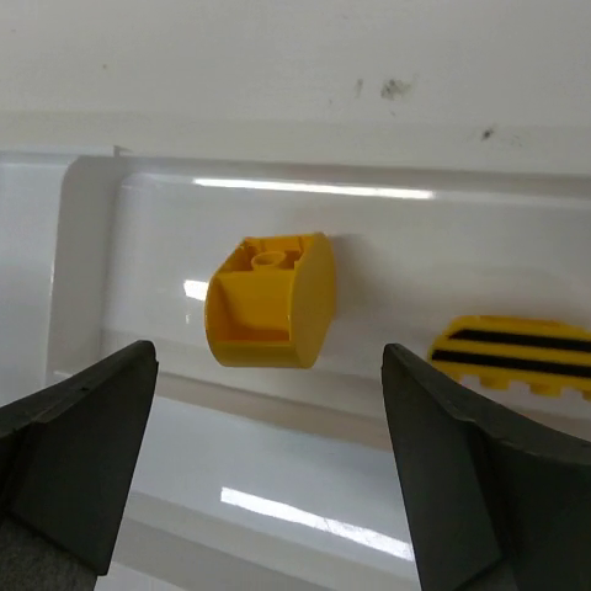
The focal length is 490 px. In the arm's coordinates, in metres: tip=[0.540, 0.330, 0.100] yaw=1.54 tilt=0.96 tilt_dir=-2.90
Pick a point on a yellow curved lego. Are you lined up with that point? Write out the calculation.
Yellow curved lego: pixel (272, 302)
Where the gripper would land if it went straight down: (287, 349)
Gap right in the image: about -0.005 m
Gap up in the image: about 0.017 m
Image right, in the arm's axes = (cos(yaw), sin(yaw)) = (cos(1.54), sin(1.54)) = (0.031, 1.000)
Image up, in the arm's axes = (-sin(yaw), cos(yaw)) = (-1.000, 0.031)
Move = gap right * image right + gap up * image up = -0.005 * (0.031, 1.000) + 0.017 * (-1.000, 0.031) = (-0.017, -0.004) m
Target = tip + move = (0.540, 0.330) + (-0.017, -0.004) = (0.523, 0.326) m
Distance to move = sqrt((-0.017)^2 + (-0.004)^2) = 0.017 m
Lined up (within 0.02 m)? 0.017 < 0.02, so yes
